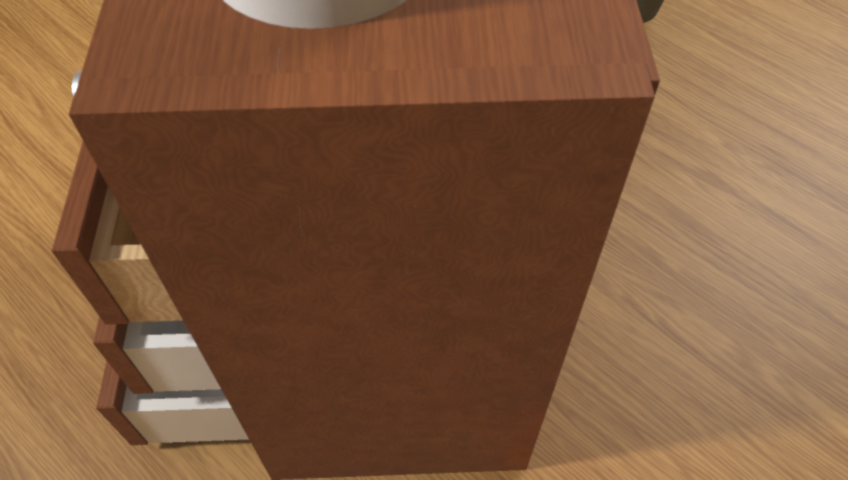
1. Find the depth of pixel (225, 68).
0.248 m.
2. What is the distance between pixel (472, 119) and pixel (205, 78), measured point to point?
0.087 m.
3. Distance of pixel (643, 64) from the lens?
0.247 m.
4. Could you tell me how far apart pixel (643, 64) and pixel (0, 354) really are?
0.558 m.
